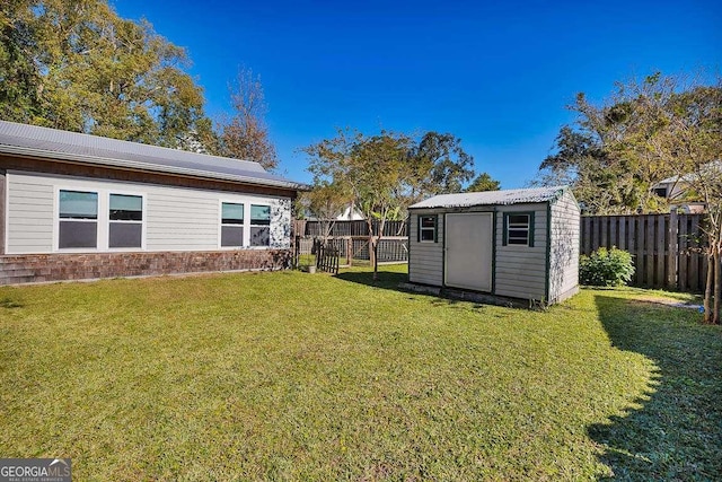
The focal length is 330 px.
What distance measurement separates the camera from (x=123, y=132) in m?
18.8

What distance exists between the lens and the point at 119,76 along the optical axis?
1902 centimetres

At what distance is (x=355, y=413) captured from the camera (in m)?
2.71

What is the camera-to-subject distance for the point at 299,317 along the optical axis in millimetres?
5629

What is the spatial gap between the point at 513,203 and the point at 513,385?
14.7 feet

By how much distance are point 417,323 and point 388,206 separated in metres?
15.4

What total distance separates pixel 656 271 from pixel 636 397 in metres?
7.32

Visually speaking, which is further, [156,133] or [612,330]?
[156,133]

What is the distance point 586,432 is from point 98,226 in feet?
33.9

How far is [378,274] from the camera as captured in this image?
36.0 feet

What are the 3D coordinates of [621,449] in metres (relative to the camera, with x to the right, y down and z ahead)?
(1.79, 1.44, 2.29)

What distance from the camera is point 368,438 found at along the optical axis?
2.39 m

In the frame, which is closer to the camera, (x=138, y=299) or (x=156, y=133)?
(x=138, y=299)

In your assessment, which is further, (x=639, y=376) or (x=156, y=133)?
(x=156, y=133)

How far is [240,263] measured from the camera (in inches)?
423

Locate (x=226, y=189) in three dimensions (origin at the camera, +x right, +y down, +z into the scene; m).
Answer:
(-4.21, -1.62, 10.38)

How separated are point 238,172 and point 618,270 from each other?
11.5 meters

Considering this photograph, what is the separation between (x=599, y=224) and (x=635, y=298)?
9.17ft

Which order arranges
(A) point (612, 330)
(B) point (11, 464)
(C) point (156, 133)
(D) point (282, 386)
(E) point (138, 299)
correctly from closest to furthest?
(B) point (11, 464), (D) point (282, 386), (A) point (612, 330), (E) point (138, 299), (C) point (156, 133)

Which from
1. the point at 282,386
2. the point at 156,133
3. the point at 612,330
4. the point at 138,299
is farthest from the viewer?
the point at 156,133

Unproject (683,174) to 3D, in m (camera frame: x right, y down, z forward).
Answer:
(5.85, -1.21, 6.04)

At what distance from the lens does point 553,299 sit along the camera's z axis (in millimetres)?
6594

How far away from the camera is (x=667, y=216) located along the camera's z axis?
8141mm
